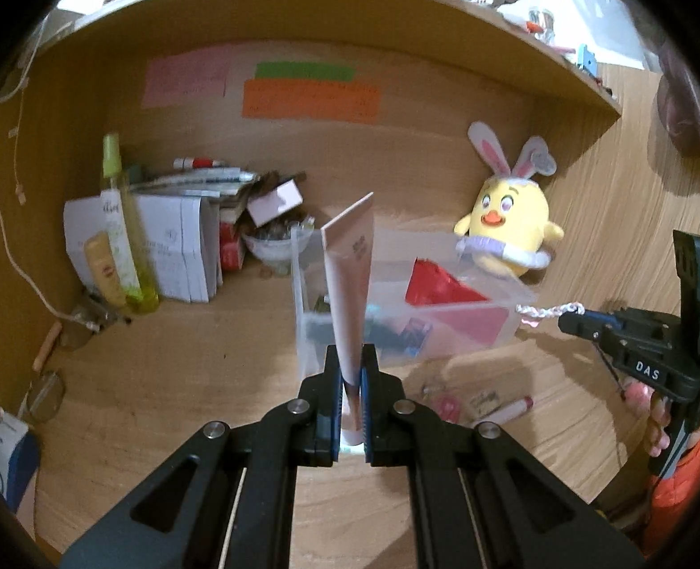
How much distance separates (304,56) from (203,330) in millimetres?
400

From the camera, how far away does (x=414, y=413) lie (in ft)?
0.23

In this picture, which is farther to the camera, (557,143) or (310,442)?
(557,143)

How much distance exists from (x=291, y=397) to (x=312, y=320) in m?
0.08

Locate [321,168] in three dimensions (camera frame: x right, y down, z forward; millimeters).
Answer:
(-45, -184, 406)

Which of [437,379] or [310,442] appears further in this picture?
[437,379]

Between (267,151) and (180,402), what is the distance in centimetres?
35.7

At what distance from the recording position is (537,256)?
35.2cm

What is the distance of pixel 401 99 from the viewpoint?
0.36 m

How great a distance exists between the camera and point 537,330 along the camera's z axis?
328 millimetres

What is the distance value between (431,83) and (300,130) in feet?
0.76

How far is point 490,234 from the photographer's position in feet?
1.30

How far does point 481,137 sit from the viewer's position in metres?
0.39

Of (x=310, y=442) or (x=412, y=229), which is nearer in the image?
(x=310, y=442)

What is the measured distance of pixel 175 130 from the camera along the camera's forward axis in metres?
0.31

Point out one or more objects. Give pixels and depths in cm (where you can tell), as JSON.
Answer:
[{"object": "clear plastic bin", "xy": [303, 304]}, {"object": "marker", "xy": [508, 410], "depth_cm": 20.1}, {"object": "pink squeeze tube", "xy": [350, 281]}]

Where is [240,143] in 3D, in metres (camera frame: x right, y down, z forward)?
(-0.168, -0.215, 0.354)

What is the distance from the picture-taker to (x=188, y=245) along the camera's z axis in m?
0.26
